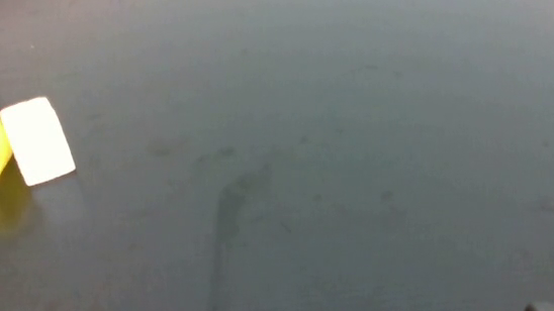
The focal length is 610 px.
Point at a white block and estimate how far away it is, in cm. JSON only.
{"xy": [38, 140], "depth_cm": 35.4}
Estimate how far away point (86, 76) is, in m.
0.445
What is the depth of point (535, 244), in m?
0.323
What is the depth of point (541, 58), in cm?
47.1
